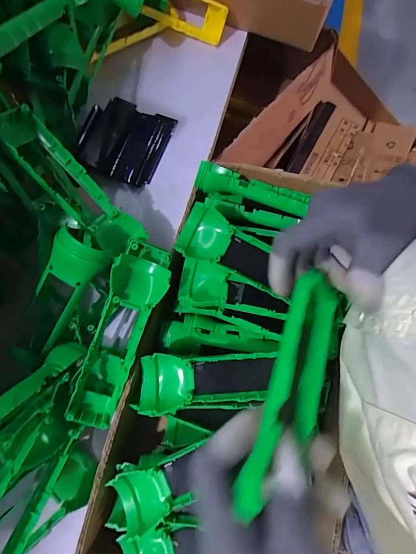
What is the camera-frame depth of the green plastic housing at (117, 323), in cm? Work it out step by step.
Opposite edges: (149, 245), (92, 427)
Real span parallel to the image plane ~ 18.4 cm
Apparent span = sqrt((149 - 92)**2 + (427 - 245)**2) = 191 px
Focal length ~ 330 px
Depth = focal length * real span / apparent span = 330 * 18.4 / 191 = 31.8 cm
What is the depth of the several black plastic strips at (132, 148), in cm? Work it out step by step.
Opposite edges: (82, 126), (162, 157)
Real span parallel to the image plane ~ 10.1 cm
Apparent span = sqrt((162 - 82)**2 + (157 - 126)**2) = 86 px
Depth = focal length * real span / apparent span = 330 * 10.1 / 86 = 38.8 cm
